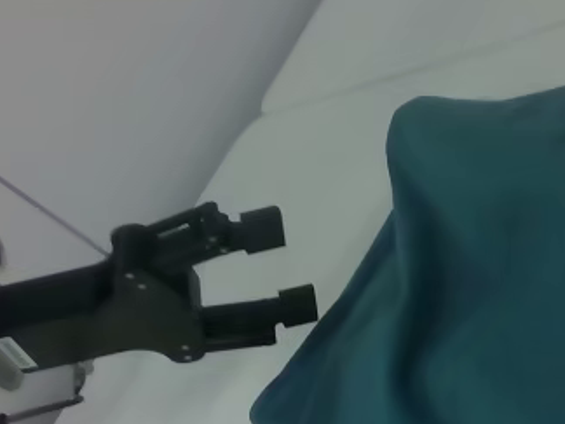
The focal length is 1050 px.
In this image, the depth of the surface at column 482, row 309 is roughly 19.1 in.
The direct distance between the surface at column 121, row 182 and the surface at column 326, row 367 works out to 17.7 in.
Ranking the surface at column 539, row 21 and the surface at column 171, row 56 by depth, the farther comes out as the surface at column 171, row 56.
When the surface at column 159, row 328 and the surface at column 339, row 9 are compared by distance to the camera, the closer is the surface at column 159, row 328.
Between the surface at column 121, row 182 and the surface at column 326, row 367, the one closer to the camera is the surface at column 326, row 367.
